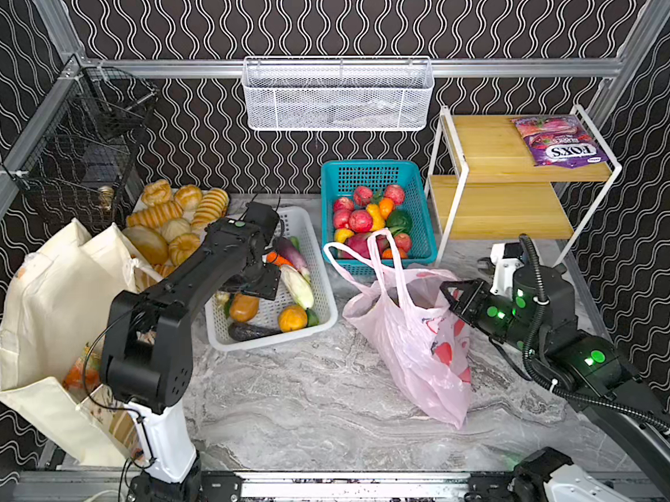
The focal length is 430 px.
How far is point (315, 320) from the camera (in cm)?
94.0
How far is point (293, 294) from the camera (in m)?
0.977
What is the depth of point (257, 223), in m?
0.755
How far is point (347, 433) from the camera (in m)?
0.836
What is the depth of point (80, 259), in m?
0.768
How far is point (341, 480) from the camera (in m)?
0.792
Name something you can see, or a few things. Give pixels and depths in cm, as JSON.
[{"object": "white wooden two-tier shelf", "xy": [493, 176], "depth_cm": 80.5}, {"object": "small white bun", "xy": [172, 229], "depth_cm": 109.1}, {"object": "twisted bun", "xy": [156, 192], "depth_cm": 118.0}, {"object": "metal base rail", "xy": [428, 498], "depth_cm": 76.9}, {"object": "purple Fox's candy bag", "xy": [563, 140], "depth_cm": 82.2}]
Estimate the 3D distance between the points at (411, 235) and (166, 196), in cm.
66.9
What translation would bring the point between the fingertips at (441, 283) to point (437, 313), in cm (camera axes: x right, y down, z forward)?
-1.7, 4.4, -3.6
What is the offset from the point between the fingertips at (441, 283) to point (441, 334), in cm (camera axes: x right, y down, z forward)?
1.2, 9.6, 4.4
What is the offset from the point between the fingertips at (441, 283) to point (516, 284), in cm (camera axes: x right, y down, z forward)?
4.2, -1.8, -19.3
